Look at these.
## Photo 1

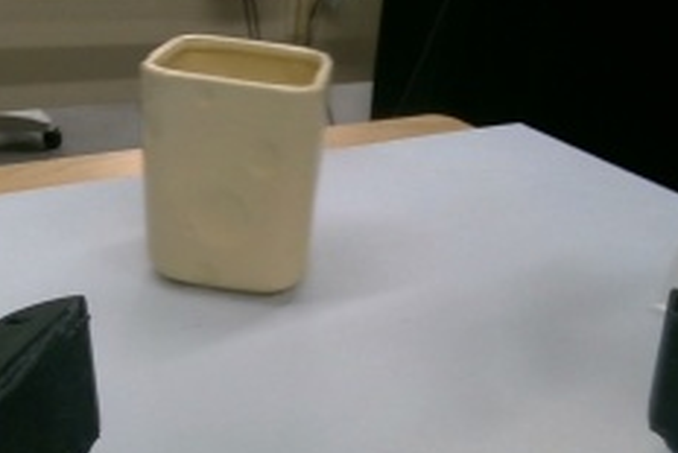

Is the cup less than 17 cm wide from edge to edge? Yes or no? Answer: yes
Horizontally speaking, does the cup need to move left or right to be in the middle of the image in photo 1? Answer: right
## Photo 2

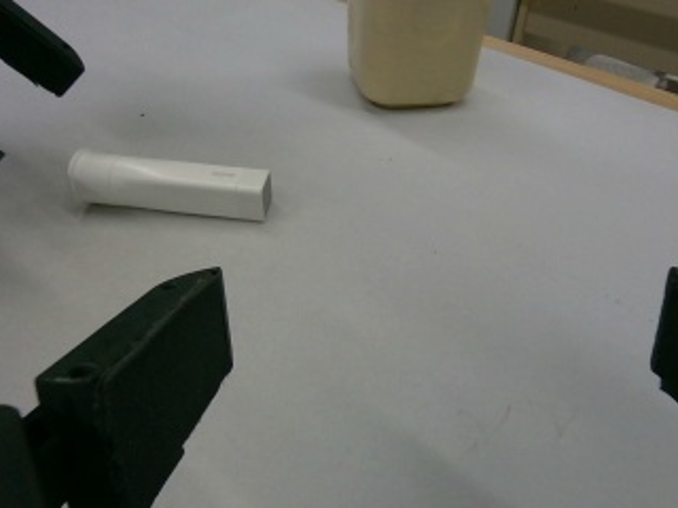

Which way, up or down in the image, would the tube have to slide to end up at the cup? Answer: up
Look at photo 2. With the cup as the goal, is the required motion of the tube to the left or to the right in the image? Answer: right
